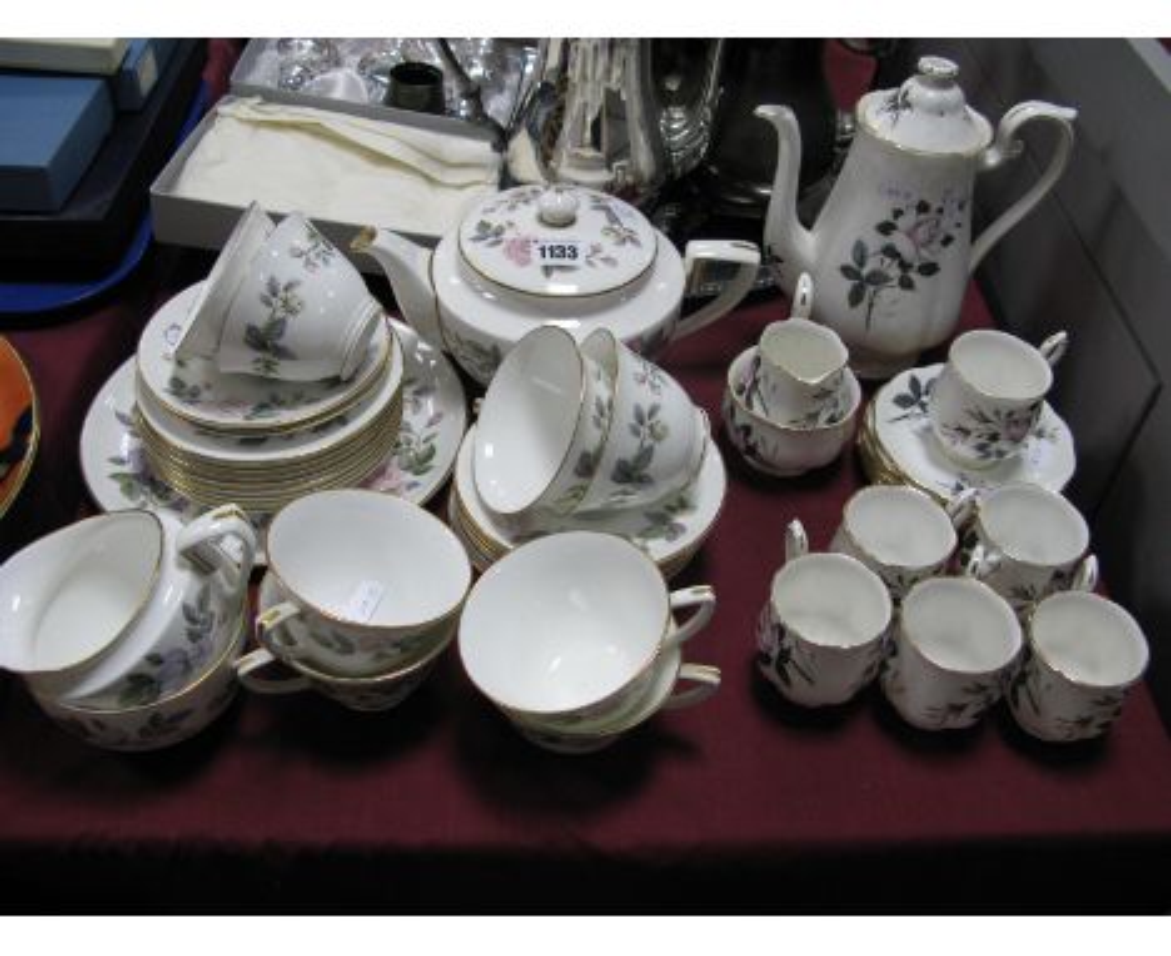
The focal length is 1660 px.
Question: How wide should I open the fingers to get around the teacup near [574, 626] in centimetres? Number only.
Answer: 10.0

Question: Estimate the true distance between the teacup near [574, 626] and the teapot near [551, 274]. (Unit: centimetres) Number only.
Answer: 20.1

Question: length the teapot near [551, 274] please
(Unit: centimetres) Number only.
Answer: 22.9

